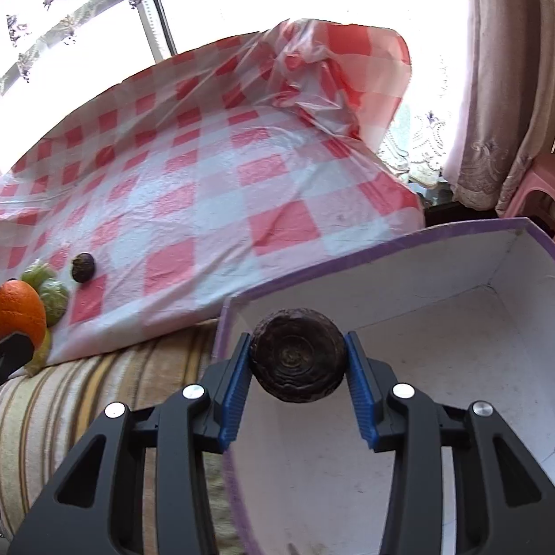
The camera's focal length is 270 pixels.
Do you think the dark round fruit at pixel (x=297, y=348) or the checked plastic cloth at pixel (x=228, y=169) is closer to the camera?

the dark round fruit

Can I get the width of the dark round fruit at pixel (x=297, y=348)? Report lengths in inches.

1.5 inches

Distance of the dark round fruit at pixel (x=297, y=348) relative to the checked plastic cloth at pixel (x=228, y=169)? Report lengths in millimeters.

287 millimeters

